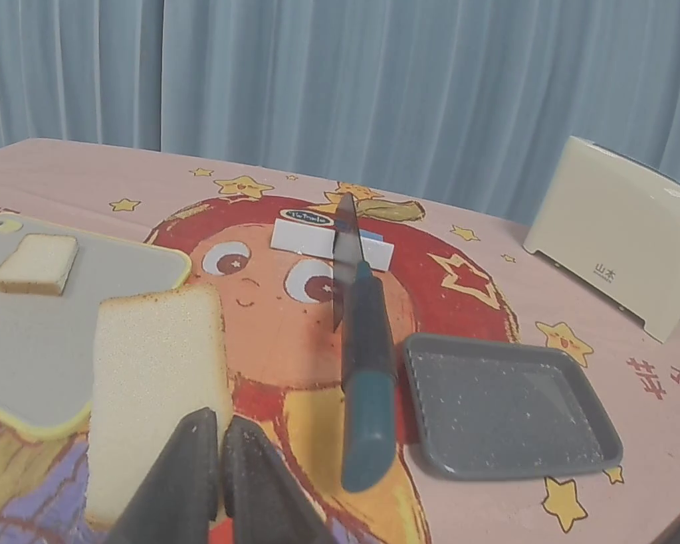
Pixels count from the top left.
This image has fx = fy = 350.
Where along the depth axis is point column 474, row 17, counting from the camera?
[a] 1.213 meters
[b] 1.893 meters
[c] 2.953 meters
[d] 0.777 meters
[d] 0.777 meters
What's the distance to the grey tray @ column 502, row 388 from the camera position?
[a] 0.081 meters
[b] 0.239 meters
[c] 0.408 meters
[d] 0.139 meters
[b] 0.239 meters
ok so point column 522, row 138 and the knife @ column 362, row 358, which one is further away from the camera in this shot
[a] the knife @ column 362, row 358
[b] point column 522, row 138
[b] point column 522, row 138
For this image, determine the depth of point column 238, row 188.
[a] 0.437 meters
[b] 0.918 meters
[a] 0.437 meters
From the camera, how far is point column 514, row 358?
[a] 0.475 meters
[b] 0.264 meters
[c] 0.147 meters
[b] 0.264 meters
